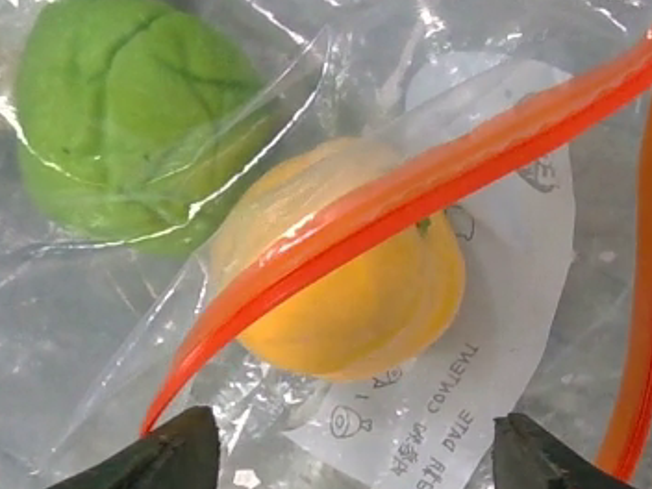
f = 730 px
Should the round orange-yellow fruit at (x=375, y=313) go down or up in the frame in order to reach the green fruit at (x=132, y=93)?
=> up
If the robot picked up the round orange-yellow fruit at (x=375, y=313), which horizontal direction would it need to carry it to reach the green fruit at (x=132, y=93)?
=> left
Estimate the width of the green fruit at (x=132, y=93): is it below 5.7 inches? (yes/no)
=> yes
